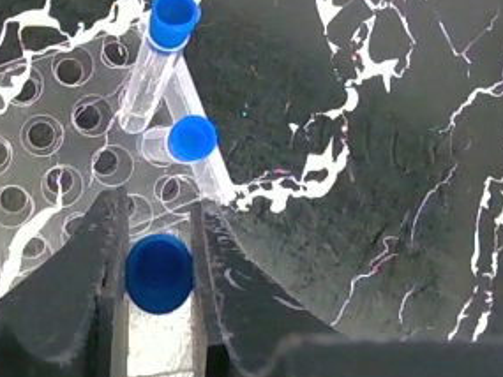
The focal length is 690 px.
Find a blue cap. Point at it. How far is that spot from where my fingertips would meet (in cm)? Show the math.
Where the fingertips would meet: at (166, 217), depth ≈ 14.9 cm
Blue cap: at (159, 263), depth ≈ 12.6 cm
Forward = object depth − fingertip depth = 12.6 − 14.9 = -2.3 cm
Right of the fingertips ≈ -0.1 cm
Down from the fingertips ≈ 0.6 cm
Straight-line distance = √(forward² + right² + down²) = √((-2.3)² + (-0.1)² + 0.6²) = 2.4 cm
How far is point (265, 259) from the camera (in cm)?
28.8
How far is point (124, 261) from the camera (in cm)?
12.9
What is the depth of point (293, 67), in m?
0.291
